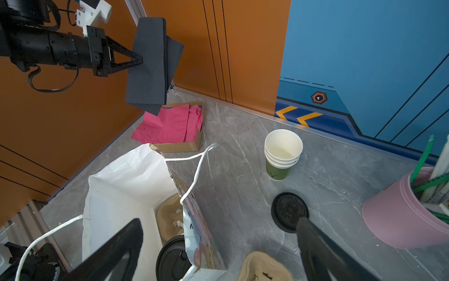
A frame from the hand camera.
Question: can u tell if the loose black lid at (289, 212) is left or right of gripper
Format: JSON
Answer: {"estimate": "right"}

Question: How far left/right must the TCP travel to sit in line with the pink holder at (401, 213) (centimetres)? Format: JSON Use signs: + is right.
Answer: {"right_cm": 34.6}

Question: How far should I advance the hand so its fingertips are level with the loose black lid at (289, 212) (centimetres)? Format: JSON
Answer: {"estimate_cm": 21.5}

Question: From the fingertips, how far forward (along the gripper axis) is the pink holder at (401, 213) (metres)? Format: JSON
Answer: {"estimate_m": 0.149}

